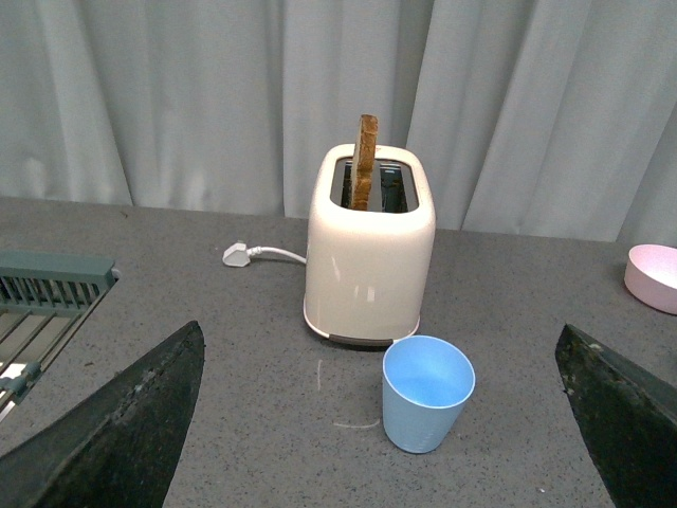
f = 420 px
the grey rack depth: 59.7 cm
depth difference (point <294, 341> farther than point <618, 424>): 40.7 cm
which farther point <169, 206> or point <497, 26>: point <169, 206>
